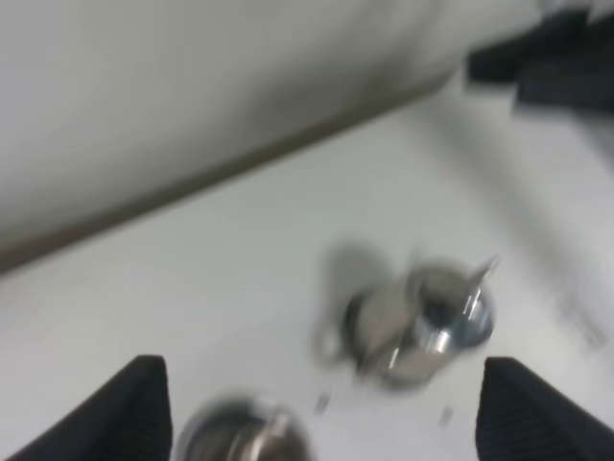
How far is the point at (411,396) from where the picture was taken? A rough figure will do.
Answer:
48 centimeters.
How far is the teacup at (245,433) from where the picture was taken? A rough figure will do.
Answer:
39 centimeters.
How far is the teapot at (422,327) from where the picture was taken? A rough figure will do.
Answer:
41 centimeters.
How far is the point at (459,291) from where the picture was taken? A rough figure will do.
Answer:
44 centimeters.
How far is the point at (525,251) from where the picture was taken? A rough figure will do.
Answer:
63 centimeters.
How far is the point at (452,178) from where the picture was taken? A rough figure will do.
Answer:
63 centimeters.
